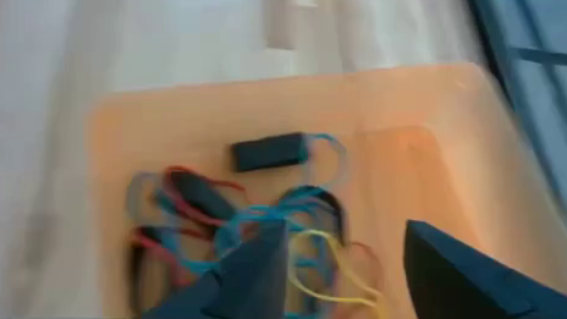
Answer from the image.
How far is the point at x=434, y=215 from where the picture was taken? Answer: ~0.287 m
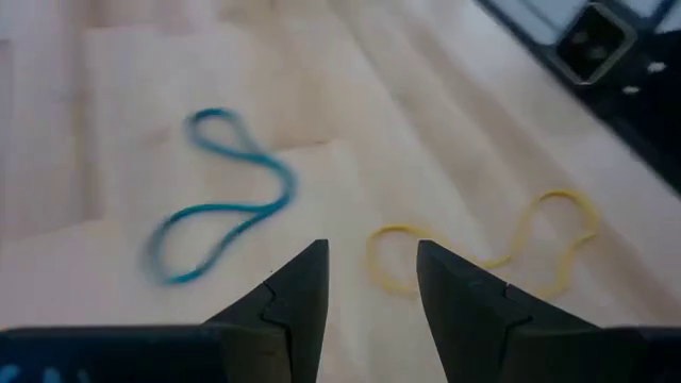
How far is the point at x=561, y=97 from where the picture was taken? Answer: ~0.252 m
